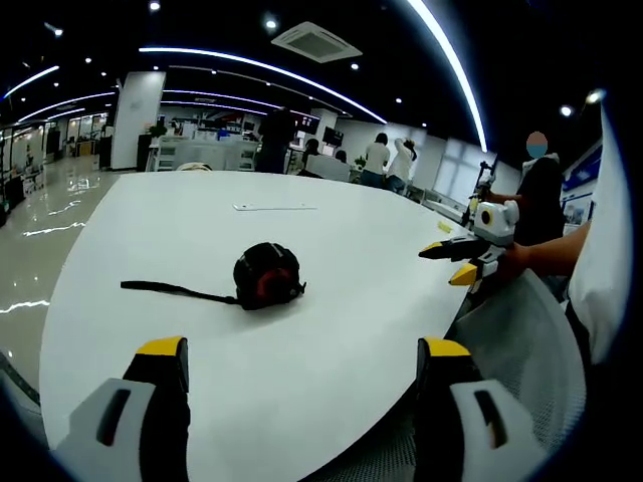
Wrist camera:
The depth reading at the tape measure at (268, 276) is 255 mm.
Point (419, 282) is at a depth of 456 mm.
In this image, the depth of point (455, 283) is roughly 249 mm.
